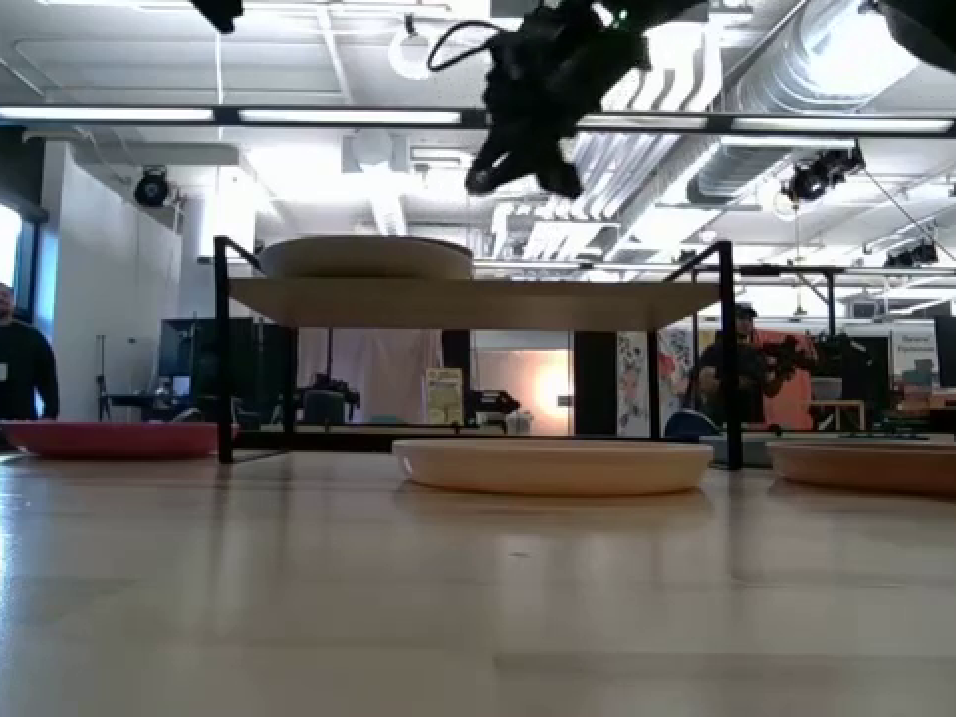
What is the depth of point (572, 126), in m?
0.64
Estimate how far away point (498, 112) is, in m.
0.62
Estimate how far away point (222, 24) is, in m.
0.51
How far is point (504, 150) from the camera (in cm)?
61.2
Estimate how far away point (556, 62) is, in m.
0.65
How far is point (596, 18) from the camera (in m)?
0.67
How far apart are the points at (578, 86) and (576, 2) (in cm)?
9.2
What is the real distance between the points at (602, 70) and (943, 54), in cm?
27.0
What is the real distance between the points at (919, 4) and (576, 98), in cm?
26.7
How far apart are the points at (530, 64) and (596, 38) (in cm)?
11.8
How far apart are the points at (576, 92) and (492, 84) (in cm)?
9.4
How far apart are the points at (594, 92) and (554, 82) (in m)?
0.04
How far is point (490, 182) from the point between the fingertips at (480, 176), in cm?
1.2
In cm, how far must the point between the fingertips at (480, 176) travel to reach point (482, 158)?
1.7
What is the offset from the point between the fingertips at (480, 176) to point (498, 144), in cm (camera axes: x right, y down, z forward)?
1.6, -2.6, -1.6
